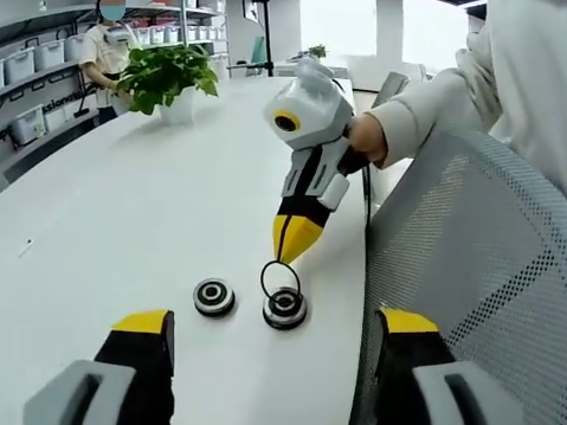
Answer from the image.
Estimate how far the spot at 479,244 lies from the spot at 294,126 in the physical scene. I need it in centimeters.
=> 21 cm.
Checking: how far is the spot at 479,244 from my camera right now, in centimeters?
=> 16 cm.
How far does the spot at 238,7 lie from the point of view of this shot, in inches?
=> 149 in.
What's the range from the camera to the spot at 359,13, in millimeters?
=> 3575 mm.
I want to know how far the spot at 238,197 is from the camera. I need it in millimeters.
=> 409 mm.
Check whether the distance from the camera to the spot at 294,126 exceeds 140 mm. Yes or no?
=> Yes.
